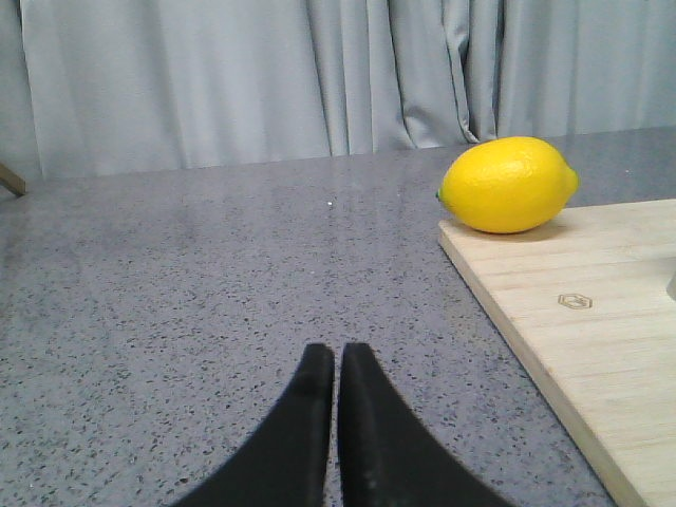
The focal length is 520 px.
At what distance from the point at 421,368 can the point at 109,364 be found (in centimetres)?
17.0

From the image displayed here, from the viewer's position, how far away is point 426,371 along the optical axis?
26.3 centimetres

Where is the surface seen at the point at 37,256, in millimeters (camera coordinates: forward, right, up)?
(443, -254, -20)

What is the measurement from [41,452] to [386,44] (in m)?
0.574

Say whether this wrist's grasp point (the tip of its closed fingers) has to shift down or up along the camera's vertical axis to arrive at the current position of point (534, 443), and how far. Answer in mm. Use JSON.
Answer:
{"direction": "down", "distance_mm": 54}

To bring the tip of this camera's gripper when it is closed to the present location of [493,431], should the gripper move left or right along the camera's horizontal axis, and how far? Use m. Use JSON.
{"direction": "right", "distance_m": 0.066}

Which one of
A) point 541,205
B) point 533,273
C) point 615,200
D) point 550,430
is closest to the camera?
point 550,430

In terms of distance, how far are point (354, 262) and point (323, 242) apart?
0.163 ft

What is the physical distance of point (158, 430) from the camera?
0.238 metres

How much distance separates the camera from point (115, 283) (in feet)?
1.259

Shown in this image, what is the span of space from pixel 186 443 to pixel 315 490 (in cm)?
18.7

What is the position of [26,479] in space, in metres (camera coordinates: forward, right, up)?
(0.216, -0.129, -0.102)

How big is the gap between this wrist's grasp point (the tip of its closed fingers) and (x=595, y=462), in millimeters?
137

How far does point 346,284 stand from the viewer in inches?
14.02

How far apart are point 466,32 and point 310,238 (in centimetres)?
37.8

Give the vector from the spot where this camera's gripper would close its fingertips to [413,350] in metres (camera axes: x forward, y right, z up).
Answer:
(0.165, 0.041, -0.031)

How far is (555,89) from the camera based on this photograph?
0.729 metres

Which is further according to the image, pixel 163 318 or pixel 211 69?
pixel 211 69

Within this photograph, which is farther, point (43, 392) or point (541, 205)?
point (541, 205)

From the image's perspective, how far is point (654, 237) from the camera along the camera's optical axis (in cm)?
35.6

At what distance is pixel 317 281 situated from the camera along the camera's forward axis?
0.364 meters

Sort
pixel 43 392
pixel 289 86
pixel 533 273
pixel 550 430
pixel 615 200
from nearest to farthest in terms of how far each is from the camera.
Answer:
pixel 550 430 < pixel 43 392 < pixel 533 273 < pixel 615 200 < pixel 289 86

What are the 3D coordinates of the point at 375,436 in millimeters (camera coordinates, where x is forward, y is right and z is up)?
(77, 5, -30)

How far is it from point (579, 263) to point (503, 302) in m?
0.073

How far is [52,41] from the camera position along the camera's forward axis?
60.9 cm

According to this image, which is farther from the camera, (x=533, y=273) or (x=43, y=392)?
(x=533, y=273)

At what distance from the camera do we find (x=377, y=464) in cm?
7.1
